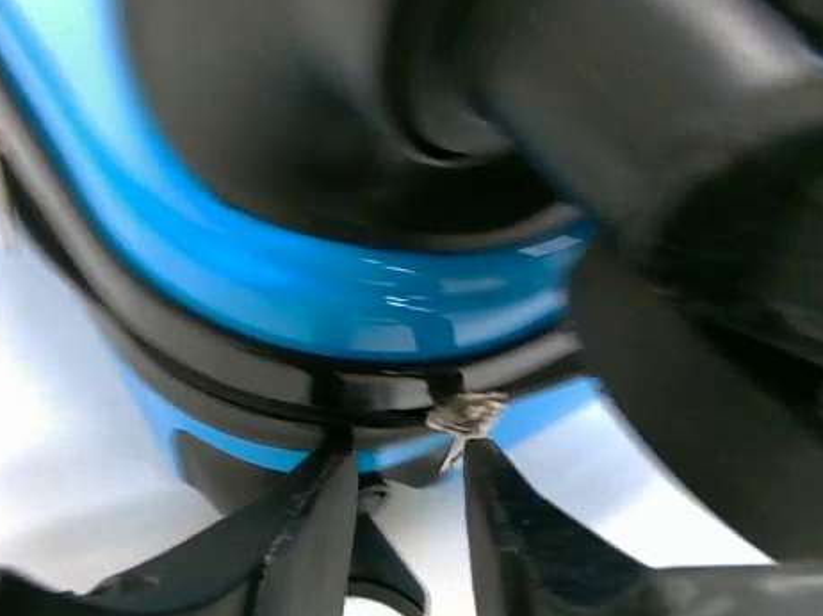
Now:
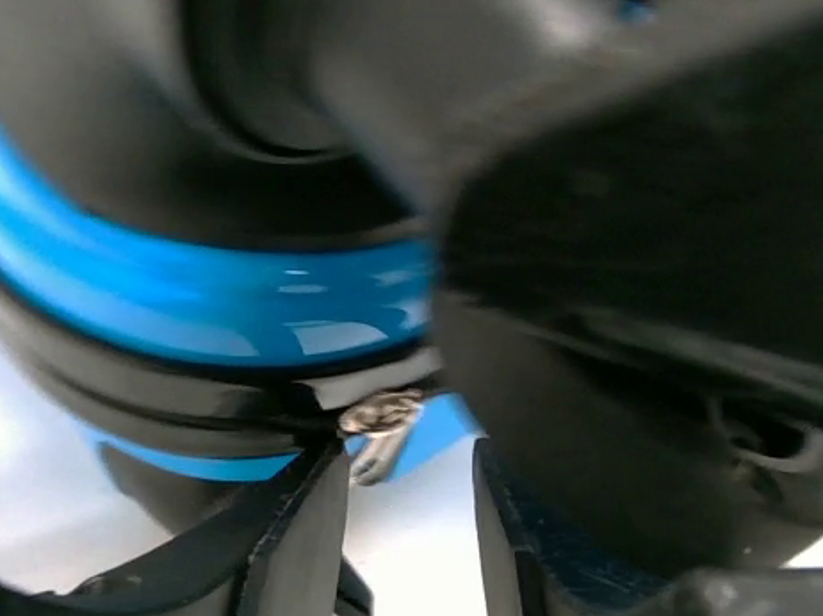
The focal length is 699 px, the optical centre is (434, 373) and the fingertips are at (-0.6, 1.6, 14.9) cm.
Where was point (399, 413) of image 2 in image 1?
[481, 413]
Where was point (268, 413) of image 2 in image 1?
[349, 406]
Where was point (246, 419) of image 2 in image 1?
[326, 410]
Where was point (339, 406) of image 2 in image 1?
[426, 403]
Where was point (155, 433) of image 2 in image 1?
[234, 418]
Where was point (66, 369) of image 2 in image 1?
[164, 346]
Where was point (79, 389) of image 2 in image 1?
[170, 368]
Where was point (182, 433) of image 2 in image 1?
[259, 420]
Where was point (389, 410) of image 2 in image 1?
[471, 409]
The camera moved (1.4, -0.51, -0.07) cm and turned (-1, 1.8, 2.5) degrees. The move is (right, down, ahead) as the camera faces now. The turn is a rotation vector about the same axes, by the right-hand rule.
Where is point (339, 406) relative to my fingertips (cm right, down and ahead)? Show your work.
In image 1: (426, 403)
Lens distortion: small
Without the rotation = (426, 403) rotated by (1, -1.8, -2.5) degrees = (405, 392)
Shift in x = 405 - 339 = 66 px
Pixels from centre = 405 - 434 = -29 px
Depth = (focal length * move right - pixels from centre * move ahead) / shift = (699 * 1.4 - (-29) * (-0.07)) / 66 = (978.6 - 2.03) / 66 = 976.57 / 66 = 14.8 cm
Right of the camera = (x - centre x) * depth / focal length = (339 - 434) * 14.8 / 699 = -2.0 cm
Down from the camera = (y - centre y) * depth / focal length = (406 - 373) * 14.8 / 699 = 0.7 cm
From the fingertips = (right, down, depth) - fingertips = (-2.0, 0.7, 14.8) - (-0.6, 1.6, 14.9) = (-1.4, -0.9, -0.1) cm
Would the fingertips close on that exact spot? maybe
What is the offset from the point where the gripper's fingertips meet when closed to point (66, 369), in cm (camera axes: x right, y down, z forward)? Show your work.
In image 1: (164, 346)
Lens distortion: small
Without the rotation = (164, 346) rotated by (1, -1.8, -2.5) degrees = (137, 346)
Shift in x = 137 - 66 = 71 px
Pixels from centre = 137 - 434 = -297 px
Depth = (focal length * move right - pixels from centre * move ahead) / shift = (699 * 1.4 - (-297) * (-0.07)) / 71 = (978.6 - 20.79) / 71 = 957.81 / 71 = 13.5 cm
Right of the camera = (x - centre x) * depth / focal length = (66 - 434) * 13.5 / 699 = -7.1 cm
Down from the camera = (y - centre y) * depth / focal length = (369 - 373) * 13.5 / 699 = -0.1 cm
From the fingertips = (right, down, depth) - fingertips = (-7.1, -0.1, 13.5) - (-0.6, 1.6, 14.9) = (-6.5, -1.7, -1.4) cm
Would the fingertips close on that exact spot? no
